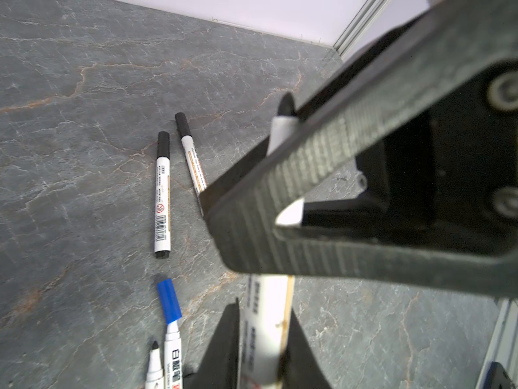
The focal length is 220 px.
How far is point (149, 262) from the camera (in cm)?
21.0
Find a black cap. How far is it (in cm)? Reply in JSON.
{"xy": [163, 135], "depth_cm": 25.9}
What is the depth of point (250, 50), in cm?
43.1
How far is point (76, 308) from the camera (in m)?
0.17
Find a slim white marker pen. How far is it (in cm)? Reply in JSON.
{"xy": [162, 192], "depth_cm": 22.9}
